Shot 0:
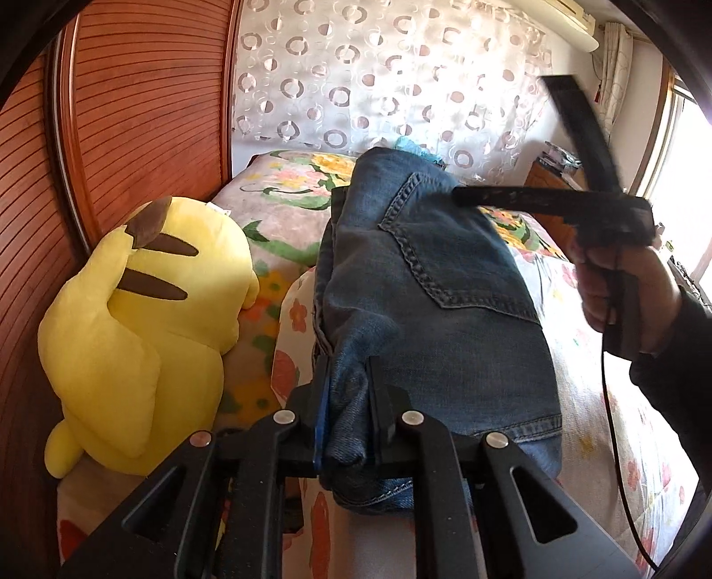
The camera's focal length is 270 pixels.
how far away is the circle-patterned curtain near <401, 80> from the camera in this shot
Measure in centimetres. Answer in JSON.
{"result_cm": 130.7}
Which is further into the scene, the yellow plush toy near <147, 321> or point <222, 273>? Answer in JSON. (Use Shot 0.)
{"result": "point <222, 273>"}
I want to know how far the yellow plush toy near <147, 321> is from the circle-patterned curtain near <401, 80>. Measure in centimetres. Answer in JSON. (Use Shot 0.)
{"result_cm": 183.8}
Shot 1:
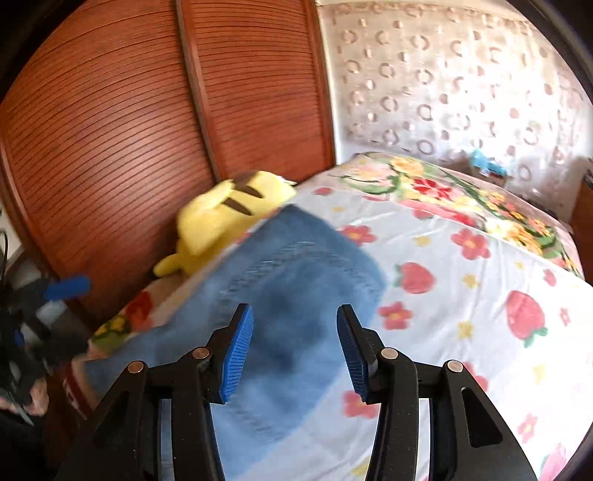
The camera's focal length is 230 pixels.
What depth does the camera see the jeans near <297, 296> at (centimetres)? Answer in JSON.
{"result_cm": 15.4}
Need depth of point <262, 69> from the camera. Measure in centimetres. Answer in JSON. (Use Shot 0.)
{"result_cm": 122.4}
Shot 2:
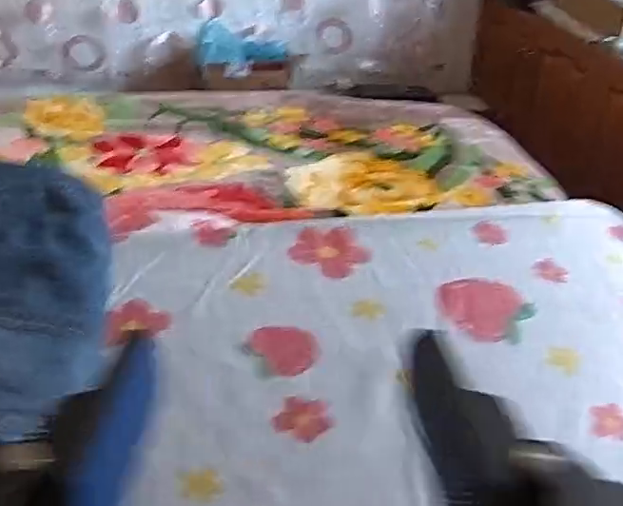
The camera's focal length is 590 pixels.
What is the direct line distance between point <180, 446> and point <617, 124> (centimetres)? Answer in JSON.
{"result_cm": 167.4}
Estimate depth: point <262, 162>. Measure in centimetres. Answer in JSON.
{"result_cm": 119.2}
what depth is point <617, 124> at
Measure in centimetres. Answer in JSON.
{"result_cm": 156.8}
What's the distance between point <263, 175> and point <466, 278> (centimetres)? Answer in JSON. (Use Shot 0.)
{"result_cm": 86.8}
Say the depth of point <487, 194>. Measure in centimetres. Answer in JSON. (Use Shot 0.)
{"result_cm": 16.7}
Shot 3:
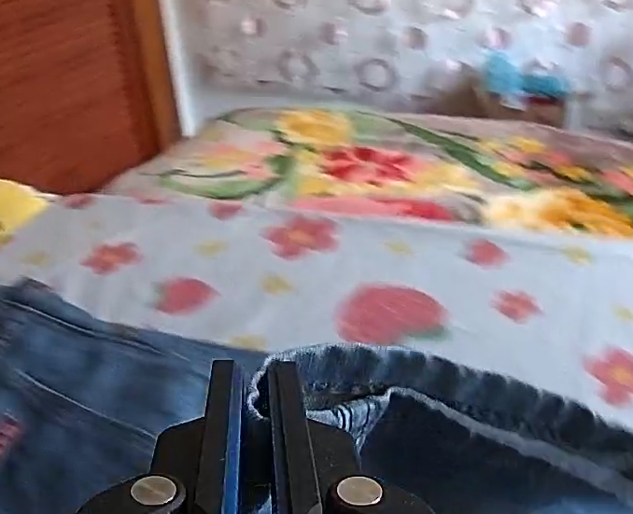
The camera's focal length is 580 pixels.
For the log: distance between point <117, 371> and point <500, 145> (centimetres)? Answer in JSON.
{"result_cm": 119.2}
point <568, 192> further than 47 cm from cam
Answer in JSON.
{"result": true}
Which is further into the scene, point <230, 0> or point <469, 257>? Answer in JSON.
{"result": "point <230, 0>"}
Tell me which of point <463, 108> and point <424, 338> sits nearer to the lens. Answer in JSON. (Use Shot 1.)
{"result": "point <424, 338>"}
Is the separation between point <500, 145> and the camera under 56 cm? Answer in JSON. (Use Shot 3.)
{"result": false}
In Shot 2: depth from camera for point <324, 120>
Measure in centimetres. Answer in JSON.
{"result_cm": 141.8}
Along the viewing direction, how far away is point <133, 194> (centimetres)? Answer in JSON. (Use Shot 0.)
{"result_cm": 41.3}
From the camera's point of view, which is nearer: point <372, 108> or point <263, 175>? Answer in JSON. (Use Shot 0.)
{"result": "point <263, 175>"}
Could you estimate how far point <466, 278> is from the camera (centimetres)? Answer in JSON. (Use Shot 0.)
{"result_cm": 15.0}
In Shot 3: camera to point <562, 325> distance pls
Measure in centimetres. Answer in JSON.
{"result_cm": 32.5}
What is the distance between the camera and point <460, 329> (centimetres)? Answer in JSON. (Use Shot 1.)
{"result_cm": 18.8}
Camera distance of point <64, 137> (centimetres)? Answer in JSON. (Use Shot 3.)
{"result_cm": 121.9}
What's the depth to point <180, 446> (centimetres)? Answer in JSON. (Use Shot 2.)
{"result_cm": 30.9}
